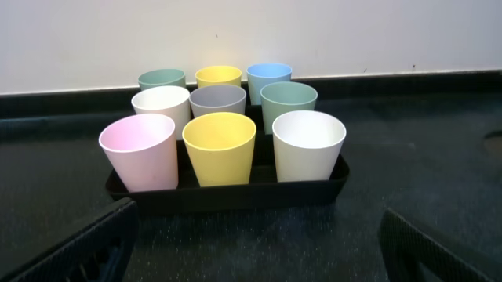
open gripper how much for the cups? In meters, please. Round it. Answer in JSON.
Answer: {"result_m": 0.07}
How far is it from the cups located at [220, 137] over to the tray located at [227, 195]? In meters, please. Round it. Answer in JSON.
Answer: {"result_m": 0.07}
please estimate depth for the tray
In meters, please. Round it. Answer in JSON.
Answer: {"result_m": 0.27}
